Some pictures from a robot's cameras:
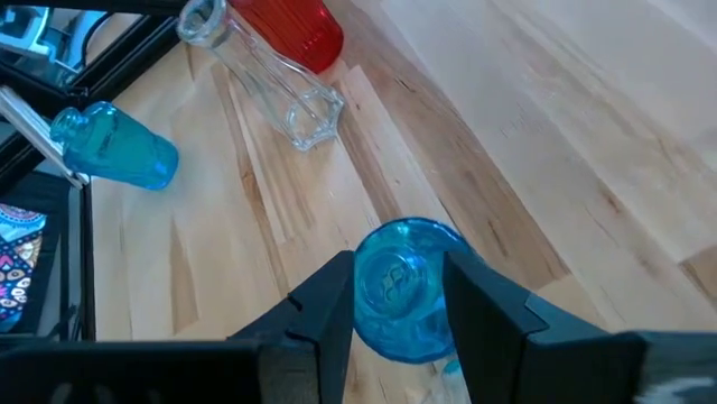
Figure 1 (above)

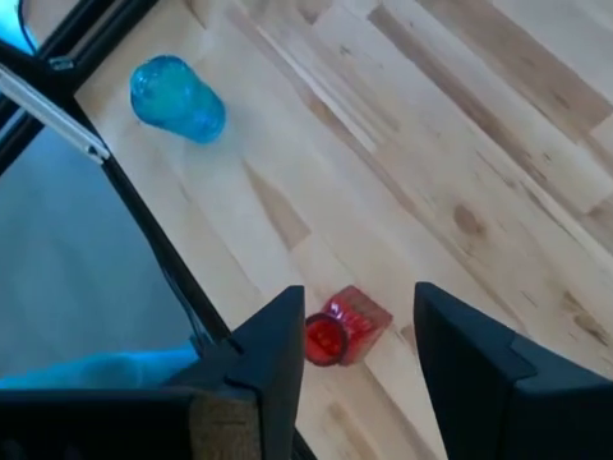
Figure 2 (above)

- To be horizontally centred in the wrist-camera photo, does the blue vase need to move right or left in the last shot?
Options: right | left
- right
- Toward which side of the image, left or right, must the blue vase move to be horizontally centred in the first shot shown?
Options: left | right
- right
